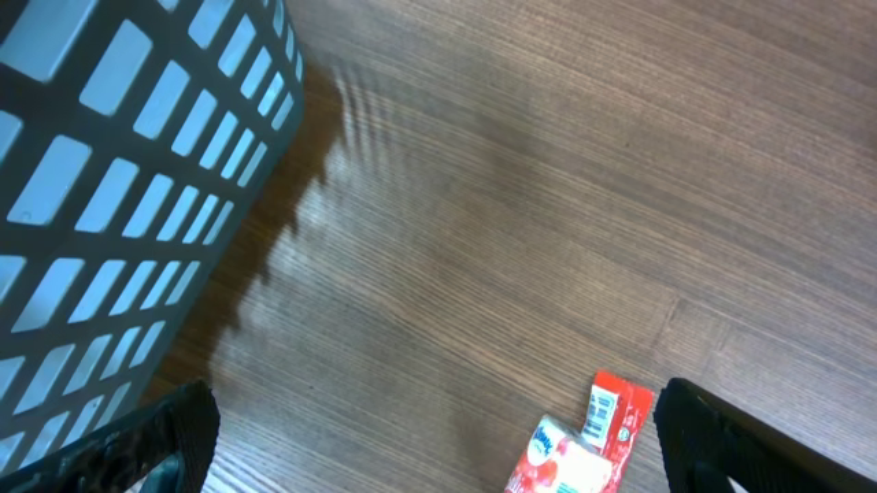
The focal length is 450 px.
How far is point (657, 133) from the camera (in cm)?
29.4
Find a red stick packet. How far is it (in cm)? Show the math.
Location: (620, 408)
Endpoints: (585, 424), (633, 443)
Apparent span = sqrt((633 - 585)^2 + (443 - 424)^2) = 52 px
True span: about 3.0 cm
Depth = focal length * true span / apparent span = 450 * 3.0 / 52 = 26.0 cm
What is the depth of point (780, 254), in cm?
28.4
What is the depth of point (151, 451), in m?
0.074
